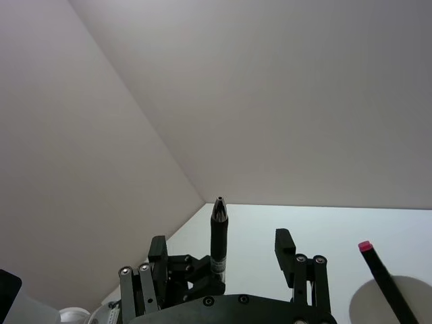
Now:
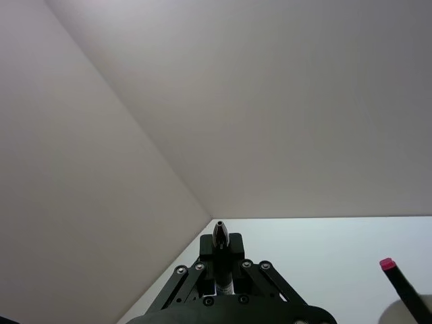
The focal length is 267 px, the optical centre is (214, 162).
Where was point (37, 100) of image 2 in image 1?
[30, 66]
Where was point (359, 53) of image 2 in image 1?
[351, 55]
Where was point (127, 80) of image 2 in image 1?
[125, 57]
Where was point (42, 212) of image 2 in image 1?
[27, 179]
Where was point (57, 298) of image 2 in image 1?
[36, 265]
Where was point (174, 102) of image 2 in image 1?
[170, 84]
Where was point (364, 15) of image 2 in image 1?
[359, 19]
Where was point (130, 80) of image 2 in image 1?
[128, 57]
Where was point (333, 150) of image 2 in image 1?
[318, 145]
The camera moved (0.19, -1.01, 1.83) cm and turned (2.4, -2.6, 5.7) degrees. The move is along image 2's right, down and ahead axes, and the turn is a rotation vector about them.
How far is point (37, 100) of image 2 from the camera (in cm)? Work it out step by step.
Match in image 1: (30, 66)
Lens distortion: small
Corrected for the turn = (30, 66) rotated by (-2.4, 2.6, -5.7) degrees = (42, 98)
Shift in x = 42 - 37 = 5 px, too small to triangulate
Depth by eye ≈ 74.5 cm
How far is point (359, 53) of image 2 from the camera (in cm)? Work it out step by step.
Match in image 1: (351, 55)
Lens distortion: small
Corrected for the turn = (351, 55) rotated by (-2.4, 2.6, -5.7) degrees = (353, 52)
Shift in x = 353 - 359 = -6 px, too small to triangulate
Depth by eye ≈ 37.3 cm
